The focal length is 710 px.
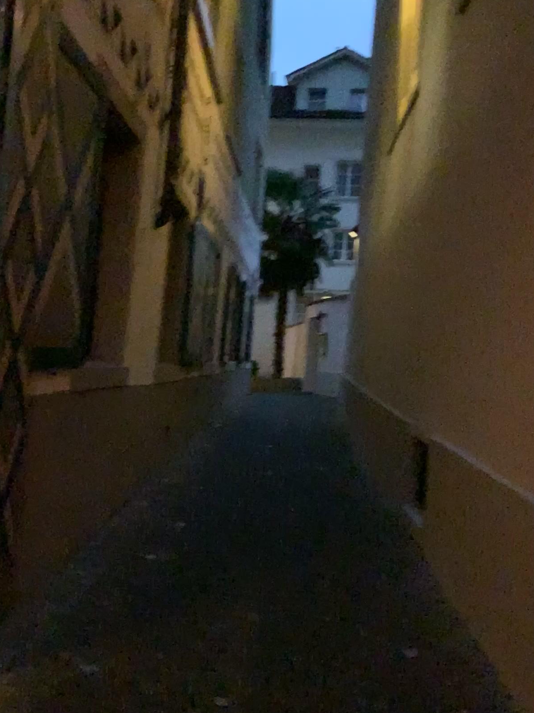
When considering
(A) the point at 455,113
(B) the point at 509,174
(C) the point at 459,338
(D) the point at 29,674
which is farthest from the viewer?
(A) the point at 455,113

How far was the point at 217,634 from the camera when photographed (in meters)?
3.19

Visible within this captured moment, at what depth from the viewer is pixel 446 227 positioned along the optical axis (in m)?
4.64

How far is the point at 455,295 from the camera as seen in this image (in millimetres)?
4237

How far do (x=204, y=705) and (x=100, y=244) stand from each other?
291cm

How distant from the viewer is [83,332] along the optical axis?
12.7 ft

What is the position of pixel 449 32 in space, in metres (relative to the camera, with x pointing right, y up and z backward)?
(1.27, 2.26, -5.02)

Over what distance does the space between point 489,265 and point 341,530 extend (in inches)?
87.3

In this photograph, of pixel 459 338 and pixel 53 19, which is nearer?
pixel 53 19

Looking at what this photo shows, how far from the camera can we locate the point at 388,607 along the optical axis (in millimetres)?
3523

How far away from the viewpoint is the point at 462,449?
377cm

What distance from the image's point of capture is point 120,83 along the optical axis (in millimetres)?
4198

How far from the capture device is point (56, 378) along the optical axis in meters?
3.43

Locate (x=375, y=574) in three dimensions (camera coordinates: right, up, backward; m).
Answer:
(0.62, -1.24, -4.03)

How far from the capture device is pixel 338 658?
2969 millimetres

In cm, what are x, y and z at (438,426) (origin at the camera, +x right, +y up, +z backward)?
(107, -43, -440)

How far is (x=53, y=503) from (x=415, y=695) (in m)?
1.93

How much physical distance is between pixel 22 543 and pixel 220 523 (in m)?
1.95

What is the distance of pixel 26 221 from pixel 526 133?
84.1 inches

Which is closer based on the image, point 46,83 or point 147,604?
point 46,83

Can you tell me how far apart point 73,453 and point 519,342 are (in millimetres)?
2346

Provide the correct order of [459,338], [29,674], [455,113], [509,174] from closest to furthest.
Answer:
[29,674]
[509,174]
[459,338]
[455,113]

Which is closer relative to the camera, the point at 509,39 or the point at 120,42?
the point at 509,39
